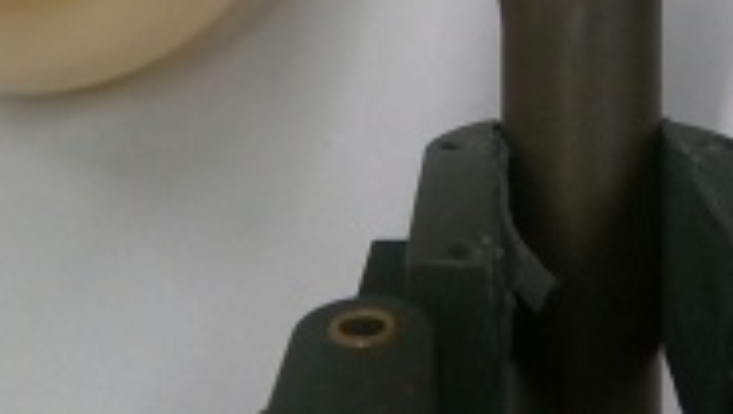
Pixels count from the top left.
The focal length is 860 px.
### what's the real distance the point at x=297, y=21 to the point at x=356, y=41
Around 1.5 cm.

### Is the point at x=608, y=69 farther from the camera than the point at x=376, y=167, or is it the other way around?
The point at x=376, y=167 is farther.

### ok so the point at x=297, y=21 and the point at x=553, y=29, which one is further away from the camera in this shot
I'd go with the point at x=297, y=21.

